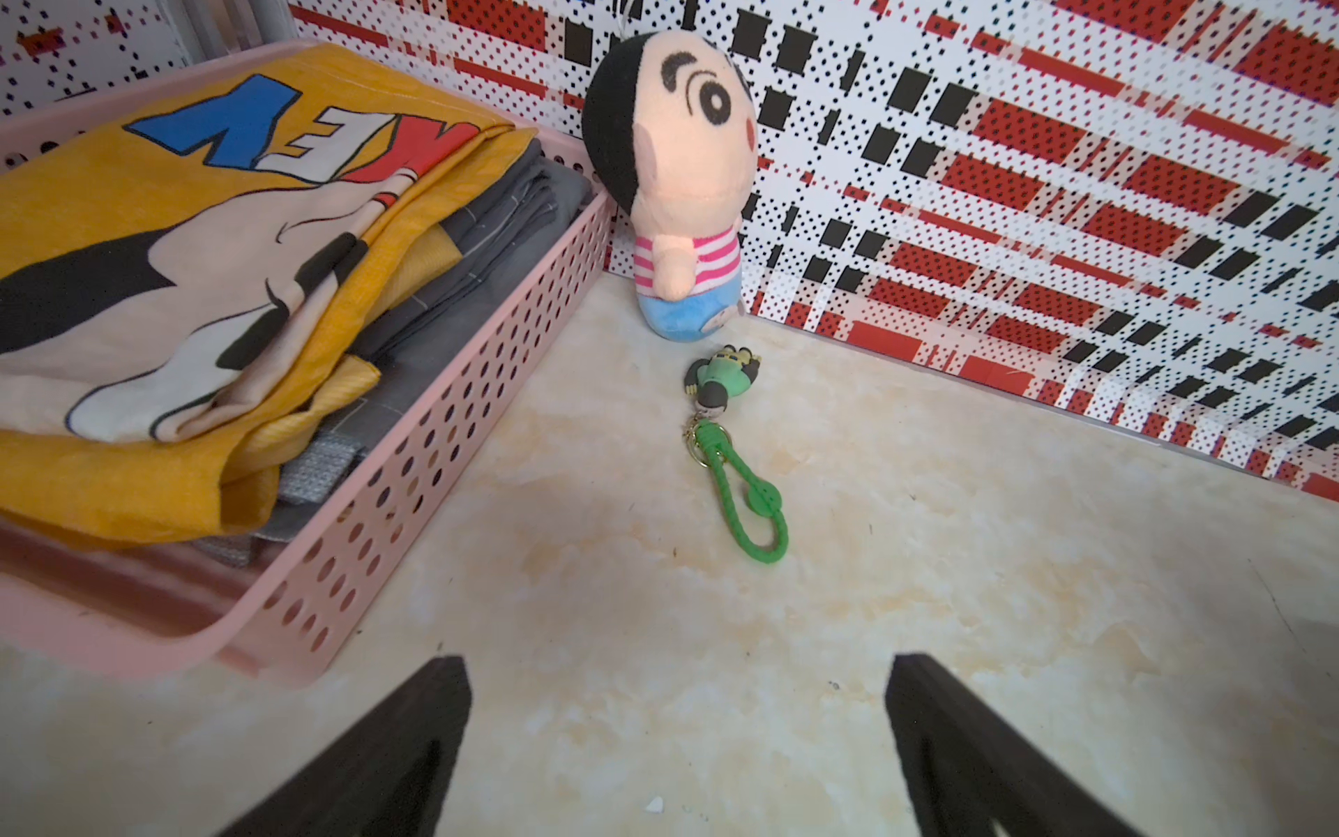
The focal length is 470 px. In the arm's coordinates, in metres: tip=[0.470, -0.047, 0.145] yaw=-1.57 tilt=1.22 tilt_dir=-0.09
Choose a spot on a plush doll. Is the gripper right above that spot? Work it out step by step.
Plush doll: pixel (667, 117)
Going straight down, the gripper lands at: (602, 775)
Gap right in the picture ~ -0.010 m, ignoring height (the point only appears right of the landing spot because of the viewpoint)
Gap up in the picture ~ 0.242 m
Picture right, in the arm's axes = (cos(yaw), sin(yaw)) = (cos(-1.57), sin(-1.57)) = (0.001, -1.000)
Picture up, in the arm's axes = (-sin(yaw), cos(yaw)) = (1.000, 0.001)
Move = gap right * picture right + gap up * picture up = -0.010 * (0.001, -1.000) + 0.242 * (1.000, 0.001) = (0.242, 0.010) m
Goal = tip + move = (0.470, -0.047) + (0.242, 0.010) = (0.712, -0.037) m
Distance to move = sqrt(0.242**2 + 0.010**2) = 0.242 m
Lined up (within 0.02 m)? 0.242 >= 0.02, so no
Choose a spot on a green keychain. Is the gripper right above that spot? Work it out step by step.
Green keychain: pixel (722, 376)
Going straight down, the gripper lands at: (602, 775)
Gap right in the picture ~ 0.057 m
Gap up in the picture ~ 0.206 m
Picture right, in the arm's axes = (cos(yaw), sin(yaw)) = (cos(-1.57), sin(-1.57)) = (0.001, -1.000)
Picture up, in the arm's axes = (-sin(yaw), cos(yaw)) = (1.000, 0.001)
Move = gap right * picture right + gap up * picture up = 0.057 * (0.001, -1.000) + 0.206 * (1.000, 0.001) = (0.206, -0.057) m
Goal = tip + move = (0.470, -0.047) + (0.206, -0.057) = (0.676, -0.104) m
Distance to move = sqrt(0.206**2 + (-0.057)**2) = 0.214 m
Lined up (within 0.02 m)? 0.214 >= 0.02, so no
